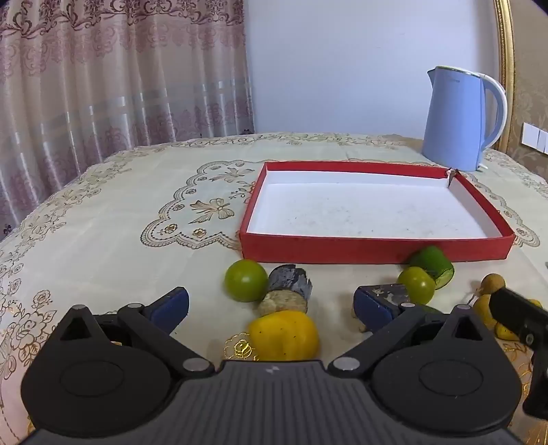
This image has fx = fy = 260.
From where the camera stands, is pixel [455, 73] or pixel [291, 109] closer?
Pixel [455, 73] is nearer.
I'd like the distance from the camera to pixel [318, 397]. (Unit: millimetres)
The camera is 48 millimeters from pixel [318, 397].
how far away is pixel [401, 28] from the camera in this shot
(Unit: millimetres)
Estimated at 772 millimeters.
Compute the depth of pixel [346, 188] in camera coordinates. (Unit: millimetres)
Its depth is about 366 millimeters.
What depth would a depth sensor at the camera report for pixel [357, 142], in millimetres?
Roughly 597 millimeters.
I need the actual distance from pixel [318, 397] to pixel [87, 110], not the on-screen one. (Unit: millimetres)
About 1034 millimeters apart.
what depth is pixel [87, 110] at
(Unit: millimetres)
The depth is 676 millimeters.
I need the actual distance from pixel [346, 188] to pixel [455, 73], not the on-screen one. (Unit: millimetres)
Estimated: 385 millimeters.
